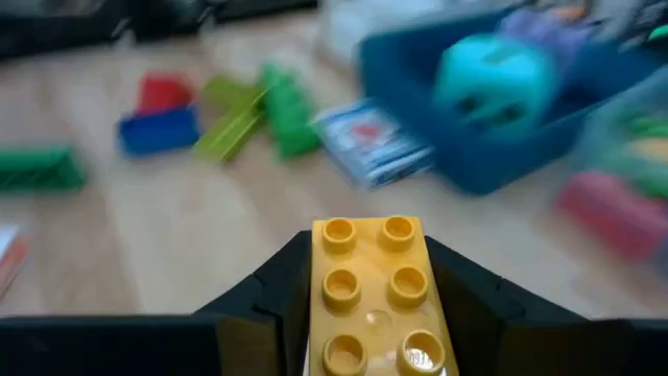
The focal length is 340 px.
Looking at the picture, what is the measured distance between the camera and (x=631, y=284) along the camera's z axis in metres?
0.23

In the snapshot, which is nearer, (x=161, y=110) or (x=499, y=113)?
(x=499, y=113)

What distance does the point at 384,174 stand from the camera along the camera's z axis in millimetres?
275

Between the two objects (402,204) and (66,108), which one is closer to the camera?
(402,204)

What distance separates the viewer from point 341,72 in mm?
421

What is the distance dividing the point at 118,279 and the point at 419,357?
21.1cm

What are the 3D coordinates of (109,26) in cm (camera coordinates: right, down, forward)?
(-28.0, -20.2, 42.0)

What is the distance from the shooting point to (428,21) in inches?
14.52

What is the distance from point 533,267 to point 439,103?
135mm

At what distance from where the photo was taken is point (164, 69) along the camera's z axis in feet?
1.32

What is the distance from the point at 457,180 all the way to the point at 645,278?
14.2 centimetres

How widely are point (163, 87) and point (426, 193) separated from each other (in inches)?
10.18

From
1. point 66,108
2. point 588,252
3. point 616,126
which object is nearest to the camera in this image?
point 588,252

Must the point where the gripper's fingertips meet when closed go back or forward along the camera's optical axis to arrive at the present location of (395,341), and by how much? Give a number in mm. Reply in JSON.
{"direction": "back", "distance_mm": 35}

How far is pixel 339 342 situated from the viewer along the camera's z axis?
7.2 centimetres

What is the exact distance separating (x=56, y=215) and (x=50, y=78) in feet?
0.72

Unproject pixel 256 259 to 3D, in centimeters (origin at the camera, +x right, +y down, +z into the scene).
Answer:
(-5.3, 4.8, 23.0)

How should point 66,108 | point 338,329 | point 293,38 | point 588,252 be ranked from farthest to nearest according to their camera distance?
point 293,38, point 66,108, point 588,252, point 338,329

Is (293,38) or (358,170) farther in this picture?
(293,38)

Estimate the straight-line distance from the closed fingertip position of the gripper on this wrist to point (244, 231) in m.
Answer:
0.16

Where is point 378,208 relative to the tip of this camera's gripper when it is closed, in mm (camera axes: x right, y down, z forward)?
(24, -3, 159)

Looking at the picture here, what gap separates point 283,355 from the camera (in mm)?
64

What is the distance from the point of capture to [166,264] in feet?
0.73

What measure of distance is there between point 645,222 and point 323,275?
0.25 meters

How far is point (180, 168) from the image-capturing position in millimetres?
287

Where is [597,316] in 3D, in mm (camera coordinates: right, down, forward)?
(167, 81, 215)

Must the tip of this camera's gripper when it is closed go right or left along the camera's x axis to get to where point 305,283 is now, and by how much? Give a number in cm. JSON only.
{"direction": "left", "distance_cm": 1.7}
